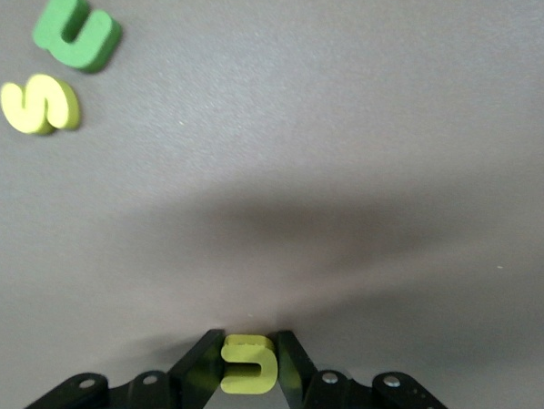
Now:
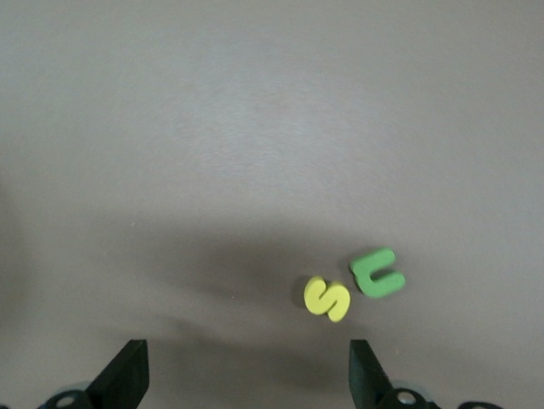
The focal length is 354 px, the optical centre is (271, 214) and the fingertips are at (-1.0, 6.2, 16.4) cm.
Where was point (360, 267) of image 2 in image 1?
[43, 32]
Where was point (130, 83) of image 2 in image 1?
out of view
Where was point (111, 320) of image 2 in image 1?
out of view
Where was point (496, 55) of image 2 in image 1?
out of view
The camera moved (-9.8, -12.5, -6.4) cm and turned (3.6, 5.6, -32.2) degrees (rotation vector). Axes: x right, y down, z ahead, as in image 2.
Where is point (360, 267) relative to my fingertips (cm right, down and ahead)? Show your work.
Match in image 1: (43, 32)
Lens distortion: small
With the camera's turn undone = (43, 32) rotated by (-3.6, -5.6, 32.2) degrees = (135, -53)
Disparity in y = -53 - 267 = -320 px
Pixels from centre = -53 - 214 = -267 px
Depth = (focal length · move down - pixels from centre · move ahead) / disparity = (354 · (-12.5) - (-267) · (-6.4)) / (-320) = (-4425 - 1708.8) / (-320) = -6133.8 / (-320) = 19.2 cm
Right of the camera = (x - centre x) · depth / focal length = (360 - 271) · 19.2 / 354 = 4.8 cm
Down from the camera = (y - centre y) · depth / focal length = (267 - 214) · 19.2 / 354 = 2.9 cm
From the fingertips = (right, down, depth) - fingertips = (4.8, 2.9, 19.2) - (-1.0, 6.2, 16.4) = (5.8, -3.3, 2.8) cm
Between the fingers? no
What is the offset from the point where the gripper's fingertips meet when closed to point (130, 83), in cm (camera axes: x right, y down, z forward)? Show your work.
Match in image 1: out of view, so can't triangulate
Depth ≈ 18.8 cm
Right of the camera = (x - centre x) · depth / focal length = (130 - 271) · 18.8 / 354 = -7.5 cm
Down from the camera = (y - centre y) · depth / focal length = (83 - 214) · 18.8 / 354 = -7.0 cm
From the fingertips = (right, down, depth) - fingertips = (-7.5, -7.0, 18.8) - (-1.0, 6.2, 16.4) = (-6.5, -13.2, 2.4) cm
Between the fingers? no
